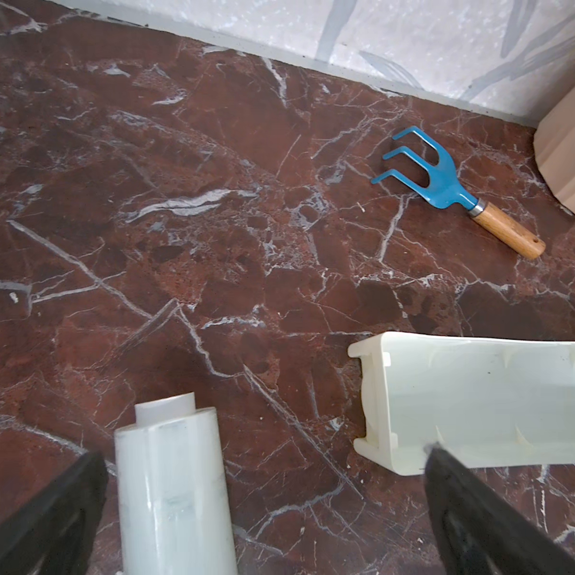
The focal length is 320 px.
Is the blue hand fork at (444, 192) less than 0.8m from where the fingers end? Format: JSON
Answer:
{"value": true}
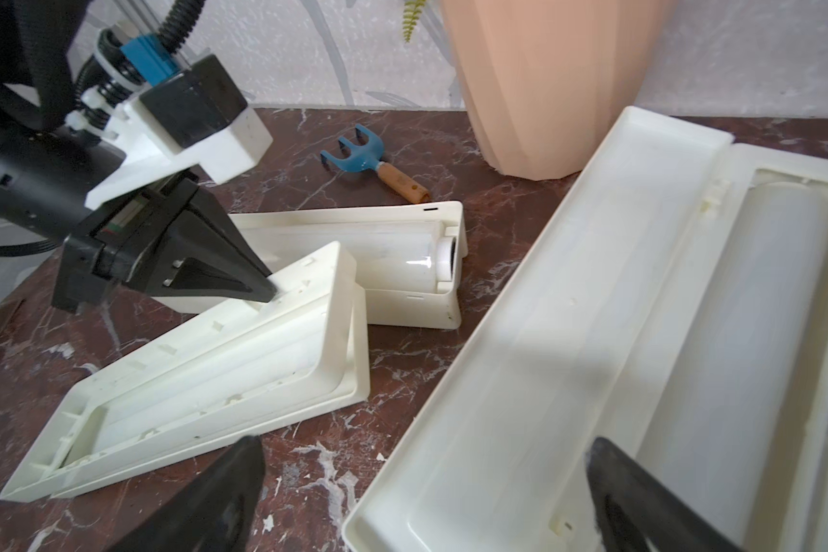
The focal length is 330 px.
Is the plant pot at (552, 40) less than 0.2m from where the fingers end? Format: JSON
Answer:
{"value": false}
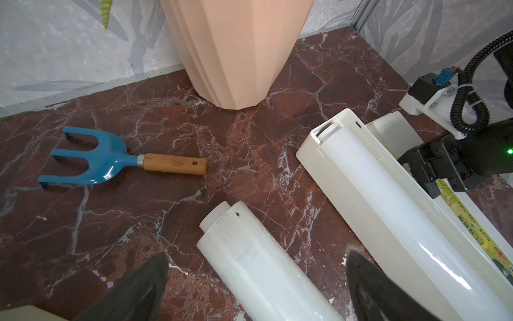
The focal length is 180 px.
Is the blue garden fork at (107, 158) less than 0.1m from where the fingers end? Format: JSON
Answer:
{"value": false}
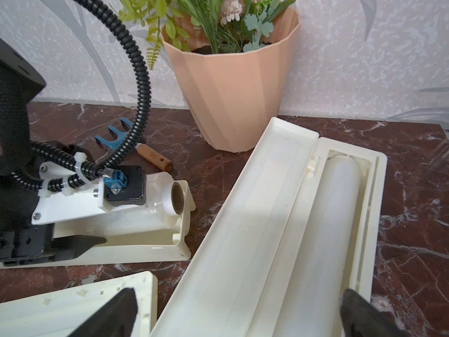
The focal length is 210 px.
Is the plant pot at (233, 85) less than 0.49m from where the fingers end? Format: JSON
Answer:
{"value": true}
